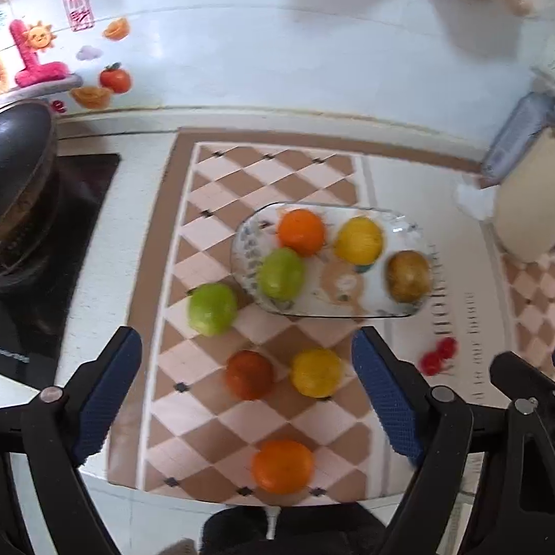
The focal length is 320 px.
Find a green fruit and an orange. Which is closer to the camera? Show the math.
Green fruit: pixel (212, 303), depth: about 33.5 cm
Orange: pixel (283, 465), depth: about 25.2 cm
Compare the depths: 25.2 < 33.5
Closer: orange
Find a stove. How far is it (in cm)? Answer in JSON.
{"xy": [7, 321], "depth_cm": 35.8}
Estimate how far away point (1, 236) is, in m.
0.282
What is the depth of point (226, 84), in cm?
46.2
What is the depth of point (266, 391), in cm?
30.3
